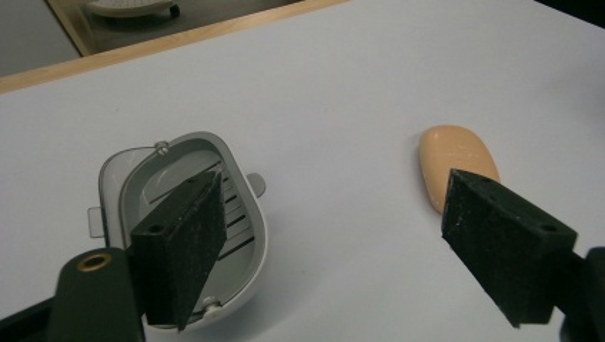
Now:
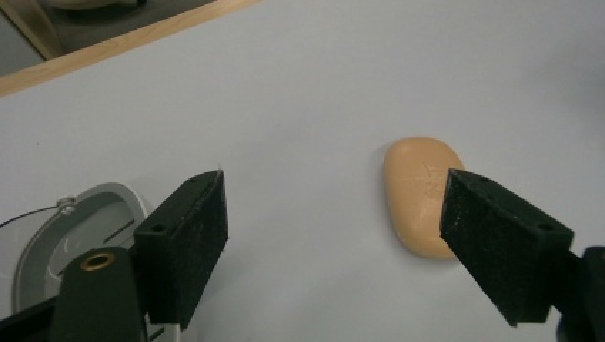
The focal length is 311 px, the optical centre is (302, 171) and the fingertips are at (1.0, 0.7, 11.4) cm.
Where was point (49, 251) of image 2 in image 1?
[143, 183]
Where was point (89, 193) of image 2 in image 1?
[182, 138]
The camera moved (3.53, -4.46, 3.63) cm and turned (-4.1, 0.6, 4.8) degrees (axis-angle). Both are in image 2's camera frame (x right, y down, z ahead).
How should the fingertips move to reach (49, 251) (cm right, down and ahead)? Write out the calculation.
Same point in image 1: (143, 183)
Lens distortion: small
Corrected for the turn = (143, 183) rotated by (4.1, -0.6, -4.8) degrees = (140, 174)
Disparity in x = 140 - 49 = 91 px
Pixels from centre = 140 - 302 = -162 px
Depth = (focal length * move right - pixels from centre * move ahead) / disparity = (311 * 3.53 - (-162) * 3.63) / 91 = (1097.83 - (-588.06)) / 91 = 1685.89 / 91 = 18.5 cm
Right of the camera: about -15.3 cm
Down from the camera: about 4.9 cm
Offset = (right, down, depth) - fingertips = (-15.3, 4.9, 18.5) - (1.0, 0.7, 11.4) = (-16.3, 4.2, 7.1) cm
Is that point where the fingertips would close? no
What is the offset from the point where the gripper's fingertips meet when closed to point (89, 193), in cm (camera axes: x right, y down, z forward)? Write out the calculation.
Same point in image 1: (182, 138)
Lens distortion: small
Corrected for the turn = (182, 138) rotated by (4.1, -0.6, -4.8) degrees = (174, 126)
Disparity in x = 174 - 89 = 85 px
Pixels from centre = 174 - 302 = -128 px
Depth = (focal length * move right - pixels from centre * move ahead) / disparity = (311 * 3.53 - (-128) * 3.63) / 85 = (1097.83 - (-464.64)) / 85 = 1562.47 / 85 = 18.4 cm
Right of the camera: about -12.8 cm
Down from the camera: about 1.3 cm
Offset = (right, down, depth) - fingertips = (-12.8, 1.3, 18.4) - (1.0, 0.7, 11.4) = (-13.8, 0.6, 7.0) cm
Is that point where the fingertips would close? no
